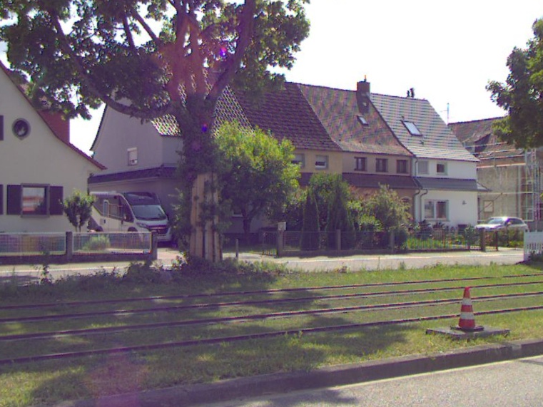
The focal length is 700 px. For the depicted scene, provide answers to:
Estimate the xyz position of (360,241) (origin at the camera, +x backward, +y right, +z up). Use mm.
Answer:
(-32594, 3926, -1669)

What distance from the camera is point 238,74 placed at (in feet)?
63.8

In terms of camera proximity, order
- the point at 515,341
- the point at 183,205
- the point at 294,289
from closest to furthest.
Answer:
the point at 515,341, the point at 294,289, the point at 183,205

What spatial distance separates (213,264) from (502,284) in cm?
654

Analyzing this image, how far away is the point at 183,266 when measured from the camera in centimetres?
1665

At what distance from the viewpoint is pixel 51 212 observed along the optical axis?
2913 cm

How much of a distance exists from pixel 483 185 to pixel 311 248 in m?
32.1

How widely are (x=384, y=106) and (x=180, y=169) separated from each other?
36.3 m

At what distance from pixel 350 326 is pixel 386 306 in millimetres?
2569

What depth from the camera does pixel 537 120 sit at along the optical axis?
87.9ft

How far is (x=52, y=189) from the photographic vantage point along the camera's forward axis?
29151mm

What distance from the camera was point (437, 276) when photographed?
18.0 m

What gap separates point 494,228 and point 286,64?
25.4 m

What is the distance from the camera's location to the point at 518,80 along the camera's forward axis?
1083 inches

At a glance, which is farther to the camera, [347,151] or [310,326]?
[347,151]

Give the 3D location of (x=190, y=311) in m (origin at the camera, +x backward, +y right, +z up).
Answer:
(-10.79, -1.27, -1.61)

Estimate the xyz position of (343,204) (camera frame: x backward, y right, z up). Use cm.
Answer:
(-3156, 308, -3)

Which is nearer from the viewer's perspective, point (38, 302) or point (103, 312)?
point (103, 312)

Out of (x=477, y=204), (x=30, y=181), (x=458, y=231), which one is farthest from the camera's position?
(x=477, y=204)

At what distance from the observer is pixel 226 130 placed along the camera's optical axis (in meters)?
35.4

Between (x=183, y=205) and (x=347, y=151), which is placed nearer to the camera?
(x=183, y=205)

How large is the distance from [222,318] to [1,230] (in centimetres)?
1871

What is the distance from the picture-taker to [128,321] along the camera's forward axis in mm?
9627
